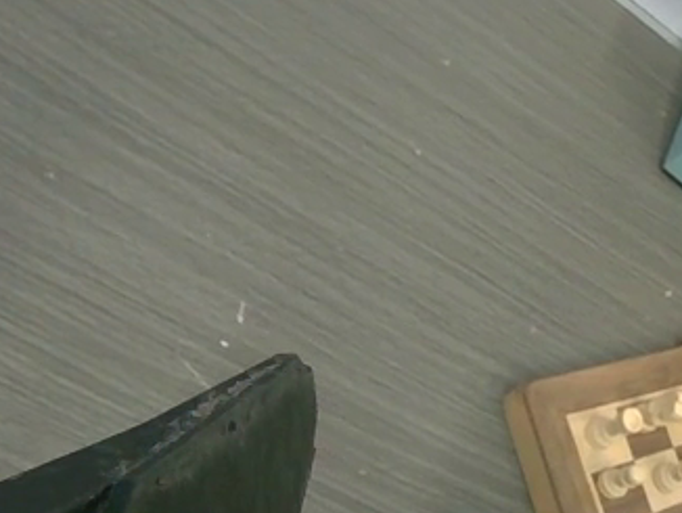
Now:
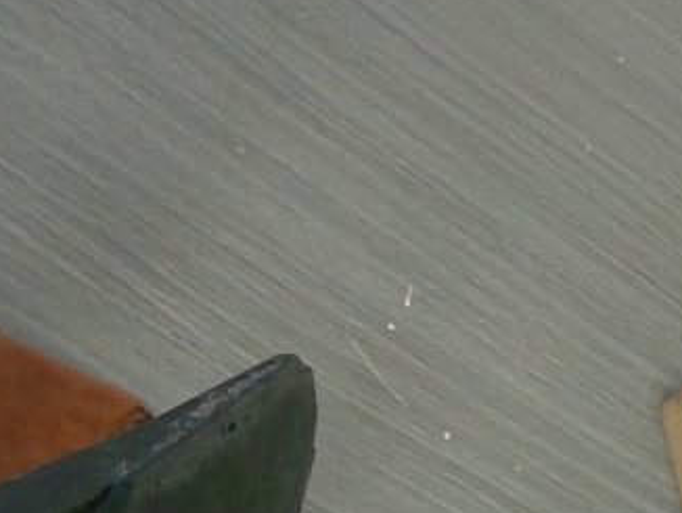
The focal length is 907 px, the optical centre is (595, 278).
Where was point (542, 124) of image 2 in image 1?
[370, 131]
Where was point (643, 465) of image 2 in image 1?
[488, 458]
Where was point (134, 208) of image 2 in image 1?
out of view
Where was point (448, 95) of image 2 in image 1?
[271, 106]
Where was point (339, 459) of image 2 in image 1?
hidden
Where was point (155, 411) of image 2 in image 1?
out of view
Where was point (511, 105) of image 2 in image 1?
[337, 114]
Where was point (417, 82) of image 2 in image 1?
[237, 95]
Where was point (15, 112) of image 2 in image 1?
out of view
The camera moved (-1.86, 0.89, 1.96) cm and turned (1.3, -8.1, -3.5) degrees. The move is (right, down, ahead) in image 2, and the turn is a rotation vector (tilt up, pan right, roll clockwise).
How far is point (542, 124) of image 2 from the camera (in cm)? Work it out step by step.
Same point in image 1: (370, 131)
Lens distortion: small
Corrected for the turn = (370, 131) rotated by (-1.3, 8.1, 3.5) degrees = (511, 146)
Shift in x = 511 - 542 = -31 px
Pixels from centre = 511 - 595 = -84 px
Depth = (focal length · move right - pixels from centre · move ahead) / shift = (907 · (-1.86) - (-84) · 1.96) / (-31) = (-1687.02 - (-164.64)) / (-31) = -1522.38 / (-31) = 49.1 cm
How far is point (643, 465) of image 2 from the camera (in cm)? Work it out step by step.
Same point in image 1: (488, 458)
Lens distortion: small
Corrected for the turn = (488, 458) rotated by (-1.3, 8.1, 3.5) degrees = (605, 475)
Shift in x = 605 - 643 = -38 px
Pixels from centre = 605 - 595 = 10 px
Depth = (focal length · move right - pixels from centre · move ahead) / shift = (907 · (-1.86) - 10 · 1.96) / (-38) = (-1687.02 - 19.6) / (-38) = -1706.62 / (-38) = 44.9 cm
